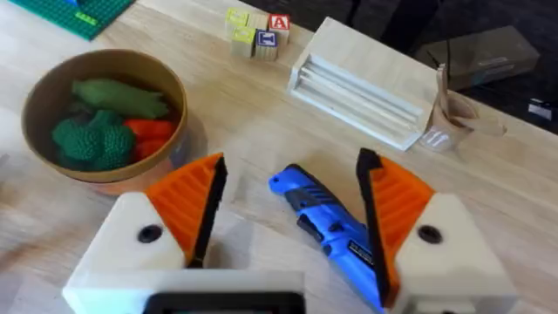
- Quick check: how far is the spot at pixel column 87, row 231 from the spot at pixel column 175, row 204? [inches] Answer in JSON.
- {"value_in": 10.9}
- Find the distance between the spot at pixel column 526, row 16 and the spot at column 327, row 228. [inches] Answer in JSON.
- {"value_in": 100.4}
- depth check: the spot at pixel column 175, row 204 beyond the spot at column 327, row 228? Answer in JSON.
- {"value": false}
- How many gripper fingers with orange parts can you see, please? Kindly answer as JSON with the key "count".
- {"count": 2}
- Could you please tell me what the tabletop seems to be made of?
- The tabletop seems to be made of light-coloured wood.
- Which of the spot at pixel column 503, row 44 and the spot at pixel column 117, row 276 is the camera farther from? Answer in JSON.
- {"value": "spot at pixel column 503, row 44"}
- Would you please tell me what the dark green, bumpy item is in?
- In the round bowl
